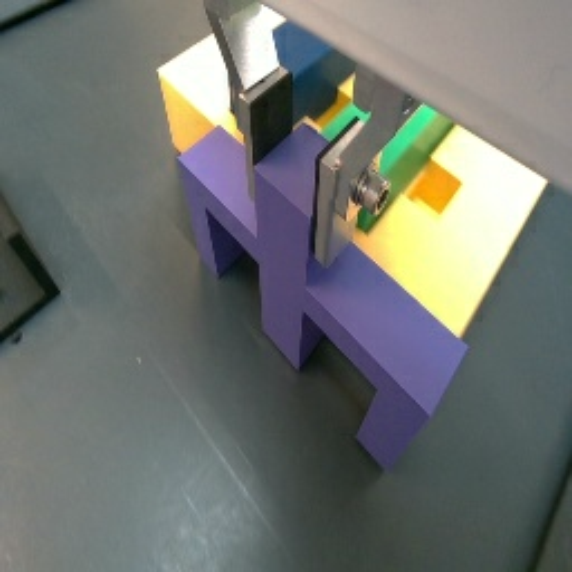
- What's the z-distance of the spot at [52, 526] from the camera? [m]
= 0.175
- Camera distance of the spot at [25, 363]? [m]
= 0.210
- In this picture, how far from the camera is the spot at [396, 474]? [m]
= 0.189
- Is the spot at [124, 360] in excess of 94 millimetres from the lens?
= yes
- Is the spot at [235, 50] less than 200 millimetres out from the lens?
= yes
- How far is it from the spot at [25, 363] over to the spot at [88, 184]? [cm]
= 11.3
